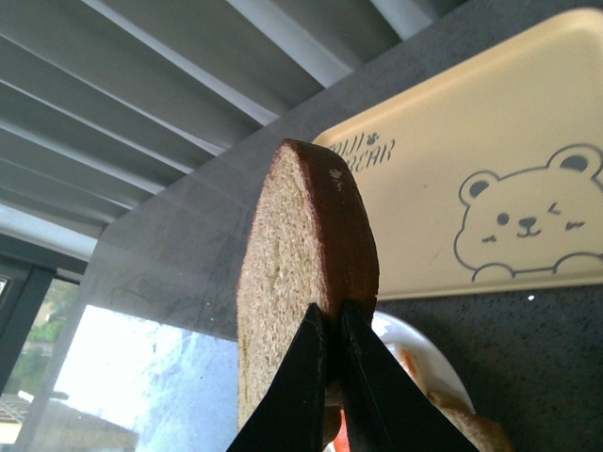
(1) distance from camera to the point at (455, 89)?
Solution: Maybe 35.1 cm.
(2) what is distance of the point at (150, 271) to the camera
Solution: Somewhere near 73.1 cm.
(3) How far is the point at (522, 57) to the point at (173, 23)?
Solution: 41.1 cm or so.
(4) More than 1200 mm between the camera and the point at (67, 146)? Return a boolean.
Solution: false
